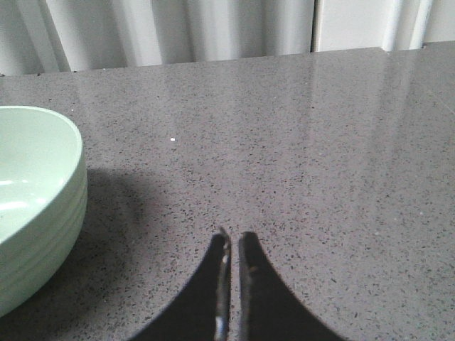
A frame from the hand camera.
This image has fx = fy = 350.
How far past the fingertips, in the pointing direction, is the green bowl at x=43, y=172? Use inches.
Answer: approx. 7.8in
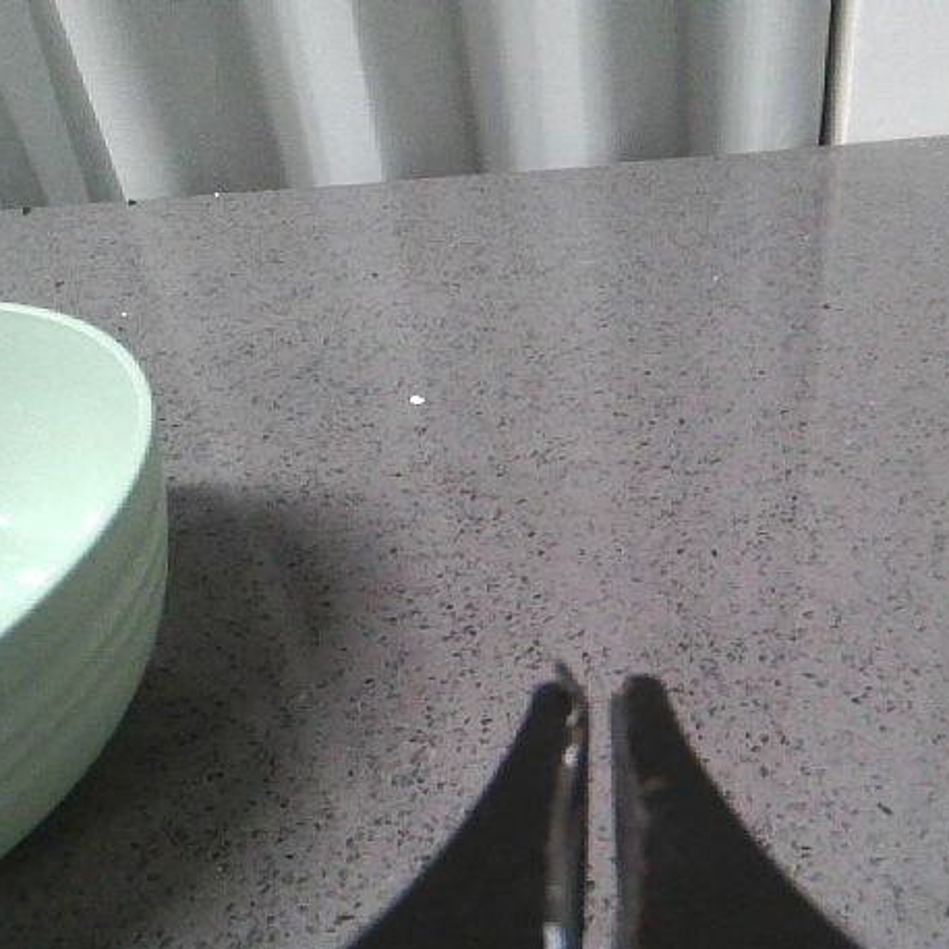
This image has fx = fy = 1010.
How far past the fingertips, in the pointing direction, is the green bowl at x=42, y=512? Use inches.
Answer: approx. 7.8in
